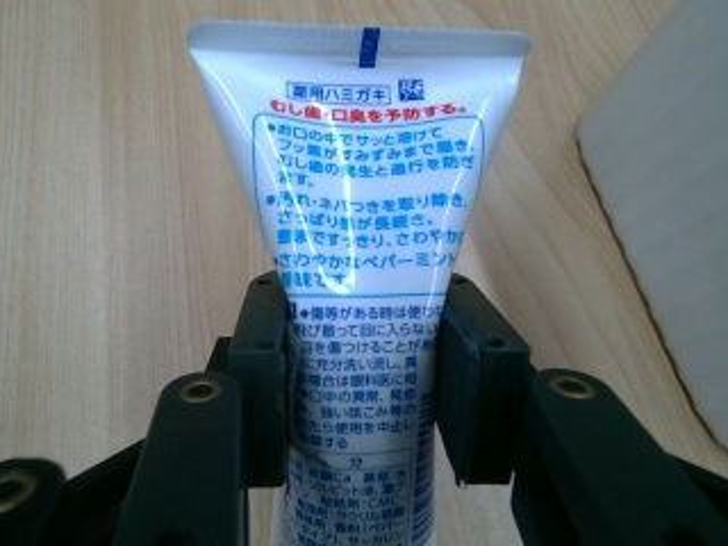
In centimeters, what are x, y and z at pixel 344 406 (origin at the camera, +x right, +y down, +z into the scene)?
(-0.3, 2.3, 8.5)

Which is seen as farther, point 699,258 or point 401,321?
point 699,258

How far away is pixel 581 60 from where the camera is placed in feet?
0.752

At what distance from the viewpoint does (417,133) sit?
0.080 m

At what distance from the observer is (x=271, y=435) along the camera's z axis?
0.075 m

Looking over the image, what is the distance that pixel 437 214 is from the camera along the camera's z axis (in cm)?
8.2

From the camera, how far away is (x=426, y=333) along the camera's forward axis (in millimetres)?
86

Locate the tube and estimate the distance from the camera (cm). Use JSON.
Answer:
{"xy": [360, 214], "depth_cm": 8.1}

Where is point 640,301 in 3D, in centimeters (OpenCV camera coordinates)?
(10.0, 1.0, 19.0)

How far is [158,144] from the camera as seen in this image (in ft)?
0.589

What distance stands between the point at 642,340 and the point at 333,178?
0.153m

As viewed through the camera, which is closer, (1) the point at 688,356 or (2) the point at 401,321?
(2) the point at 401,321

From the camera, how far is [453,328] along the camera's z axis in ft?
0.272

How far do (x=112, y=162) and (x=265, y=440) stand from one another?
0.142m

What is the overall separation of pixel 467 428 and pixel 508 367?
12 mm

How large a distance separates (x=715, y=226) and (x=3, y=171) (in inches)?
9.23

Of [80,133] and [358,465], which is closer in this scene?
[358,465]

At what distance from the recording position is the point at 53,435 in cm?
14.0
